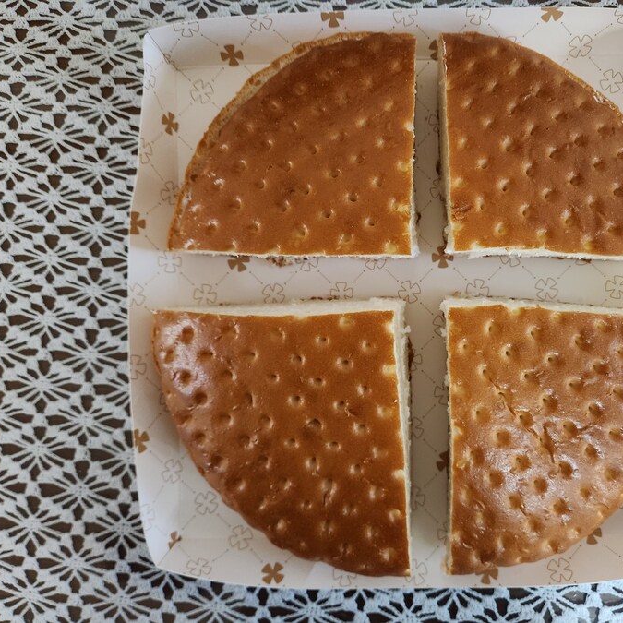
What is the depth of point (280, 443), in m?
0.288
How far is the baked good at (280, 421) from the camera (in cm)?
30.6
